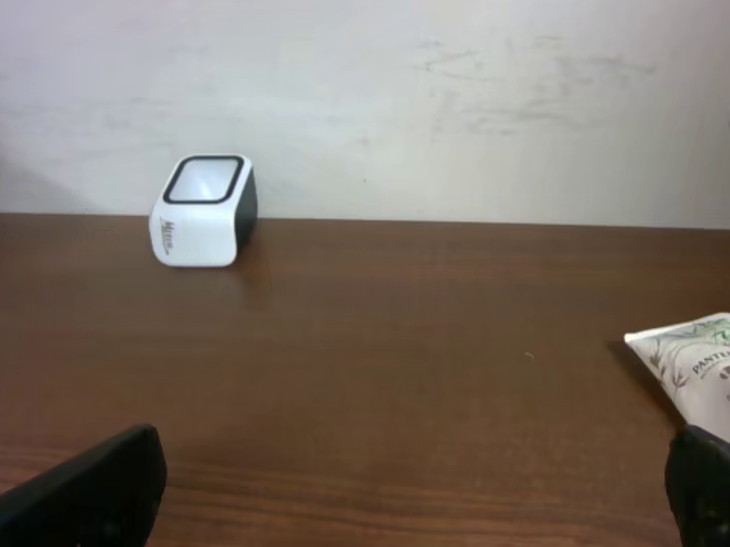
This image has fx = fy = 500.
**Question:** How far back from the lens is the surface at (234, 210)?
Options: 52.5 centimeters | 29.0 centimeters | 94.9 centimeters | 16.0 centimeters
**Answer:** 52.5 centimeters

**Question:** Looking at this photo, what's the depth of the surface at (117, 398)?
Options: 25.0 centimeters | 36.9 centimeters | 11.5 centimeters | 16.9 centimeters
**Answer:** 36.9 centimeters

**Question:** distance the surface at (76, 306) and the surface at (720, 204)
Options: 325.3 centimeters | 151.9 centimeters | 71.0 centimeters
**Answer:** 71.0 centimeters

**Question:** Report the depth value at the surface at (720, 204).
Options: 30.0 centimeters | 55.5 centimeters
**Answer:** 55.5 centimeters

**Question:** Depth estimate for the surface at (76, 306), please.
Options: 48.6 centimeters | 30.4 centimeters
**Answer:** 48.6 centimeters

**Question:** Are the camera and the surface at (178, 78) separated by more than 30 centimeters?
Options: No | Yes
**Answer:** Yes

